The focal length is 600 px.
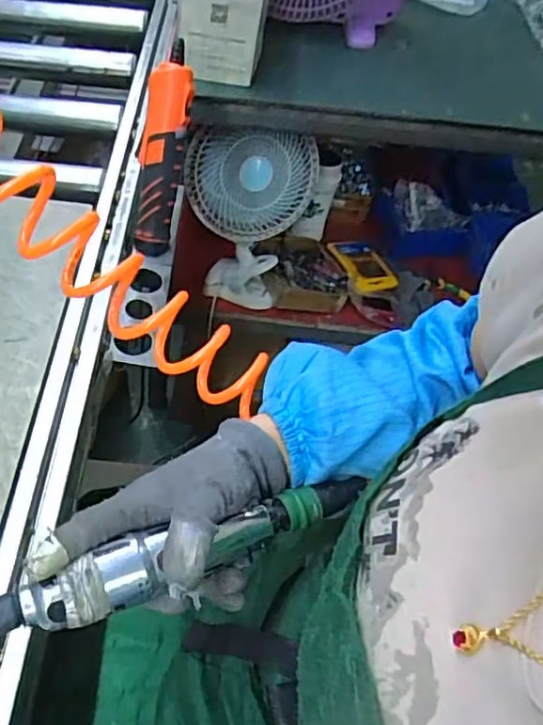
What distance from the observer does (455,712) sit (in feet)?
0.747

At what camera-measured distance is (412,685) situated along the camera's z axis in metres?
0.243

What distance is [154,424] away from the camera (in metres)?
1.300

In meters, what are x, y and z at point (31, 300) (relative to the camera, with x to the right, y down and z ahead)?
(-0.250, -0.062, 0.585)

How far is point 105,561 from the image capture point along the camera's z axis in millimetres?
327

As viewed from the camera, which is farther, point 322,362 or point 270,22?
point 270,22

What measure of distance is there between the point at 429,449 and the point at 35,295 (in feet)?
1.448

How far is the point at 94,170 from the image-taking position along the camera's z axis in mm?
747

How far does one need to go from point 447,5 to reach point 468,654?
110.4 cm

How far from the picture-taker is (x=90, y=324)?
1.908 ft

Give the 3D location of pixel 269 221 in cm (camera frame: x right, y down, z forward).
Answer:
(-2.0, -22.9, 104.7)

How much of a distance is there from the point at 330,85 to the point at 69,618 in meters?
0.776

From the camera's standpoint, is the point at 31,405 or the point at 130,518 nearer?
the point at 130,518

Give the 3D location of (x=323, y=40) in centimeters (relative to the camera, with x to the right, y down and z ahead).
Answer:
(5.7, -45.5, 93.3)

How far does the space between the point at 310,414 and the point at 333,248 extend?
0.907m

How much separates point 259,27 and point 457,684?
2.545ft

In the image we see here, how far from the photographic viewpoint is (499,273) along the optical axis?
0.379 m

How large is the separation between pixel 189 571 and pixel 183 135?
1.629 ft

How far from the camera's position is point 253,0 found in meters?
0.768

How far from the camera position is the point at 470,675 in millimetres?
231

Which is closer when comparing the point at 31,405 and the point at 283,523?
the point at 283,523

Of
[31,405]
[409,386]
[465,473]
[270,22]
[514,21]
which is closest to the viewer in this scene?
[465,473]

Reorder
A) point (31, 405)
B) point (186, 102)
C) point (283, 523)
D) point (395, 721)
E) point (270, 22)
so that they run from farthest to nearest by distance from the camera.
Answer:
point (270, 22)
point (186, 102)
point (31, 405)
point (283, 523)
point (395, 721)
